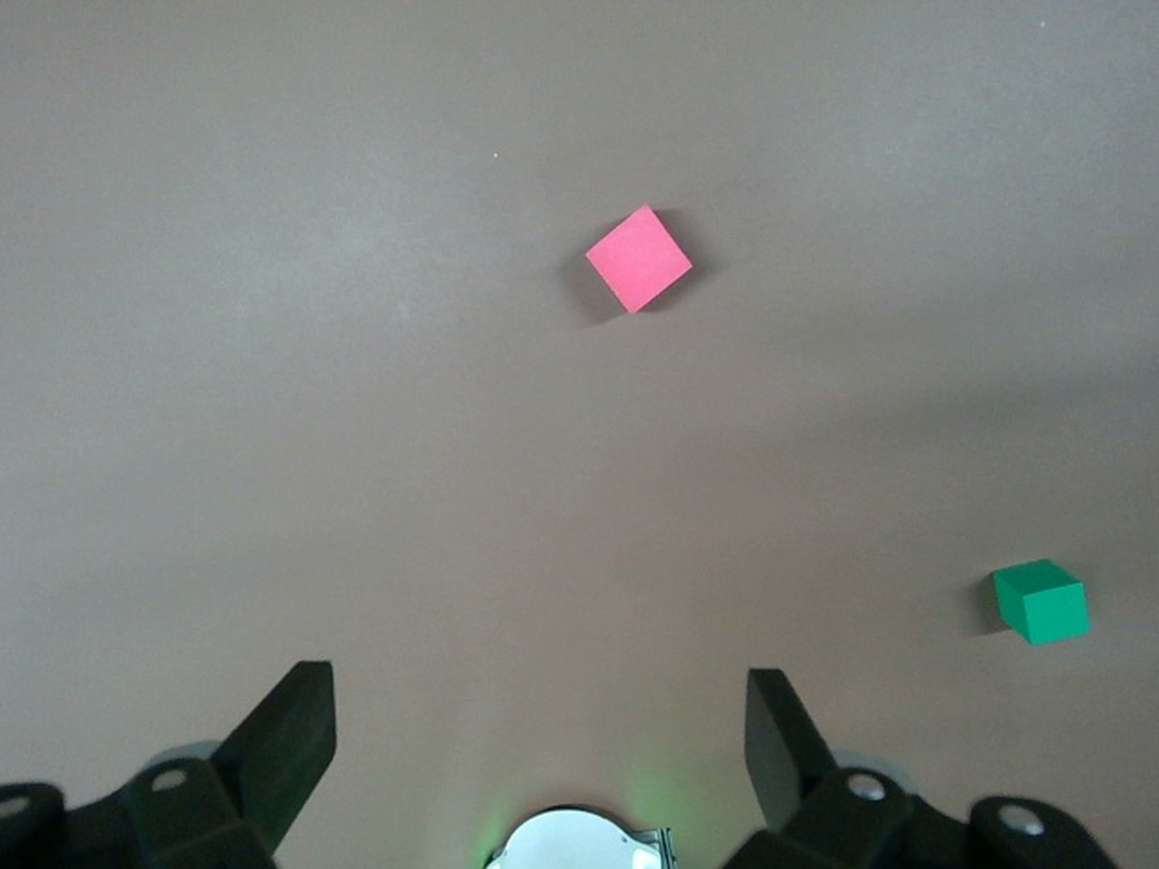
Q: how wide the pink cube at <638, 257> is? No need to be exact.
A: 6 cm
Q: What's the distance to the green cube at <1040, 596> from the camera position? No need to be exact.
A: 59 cm
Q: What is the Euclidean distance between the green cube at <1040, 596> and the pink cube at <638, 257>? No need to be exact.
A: 44 cm
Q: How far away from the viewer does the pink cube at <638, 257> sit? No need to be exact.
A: 54 cm
